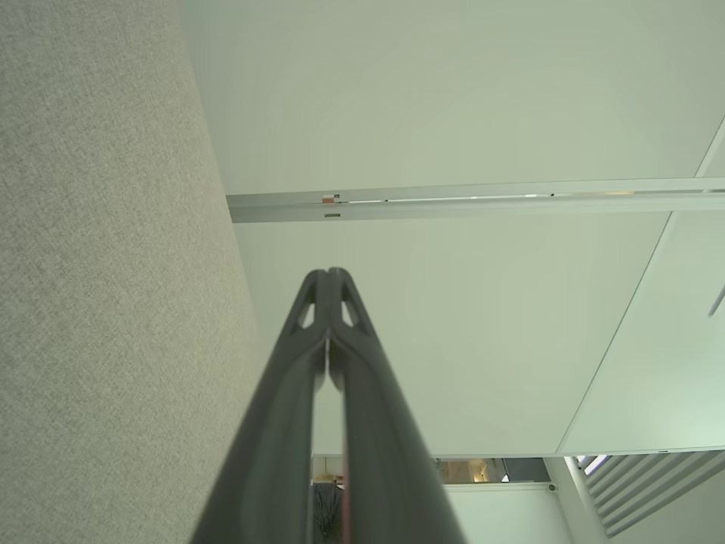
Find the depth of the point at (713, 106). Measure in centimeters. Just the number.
64.3
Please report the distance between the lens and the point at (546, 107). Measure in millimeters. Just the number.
655
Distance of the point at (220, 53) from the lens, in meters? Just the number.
0.599
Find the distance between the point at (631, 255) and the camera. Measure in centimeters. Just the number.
82.3
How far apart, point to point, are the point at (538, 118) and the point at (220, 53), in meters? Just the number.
0.563
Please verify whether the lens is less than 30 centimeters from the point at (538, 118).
no
